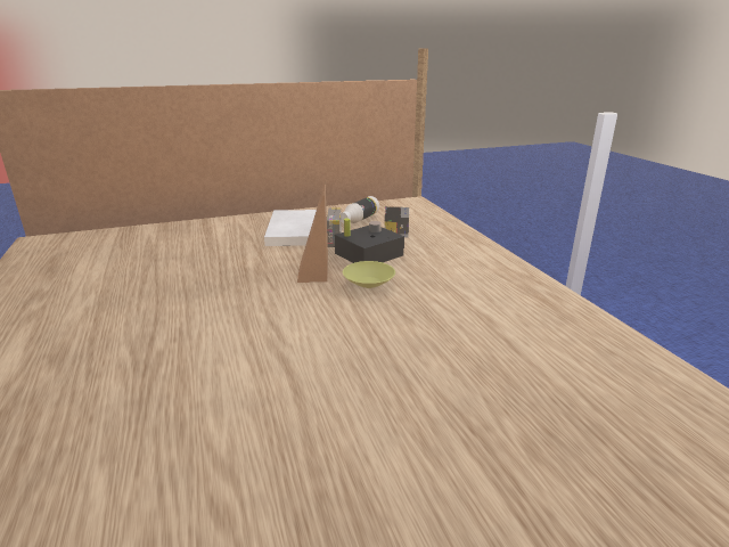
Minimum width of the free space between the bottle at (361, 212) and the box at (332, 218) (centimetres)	4.7
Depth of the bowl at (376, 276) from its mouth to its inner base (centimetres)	2.4
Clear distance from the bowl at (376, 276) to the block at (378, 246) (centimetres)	2.1
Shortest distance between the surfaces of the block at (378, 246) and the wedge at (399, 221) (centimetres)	5.0
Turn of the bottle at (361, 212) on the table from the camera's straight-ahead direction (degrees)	34
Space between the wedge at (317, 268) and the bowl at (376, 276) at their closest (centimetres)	3.3
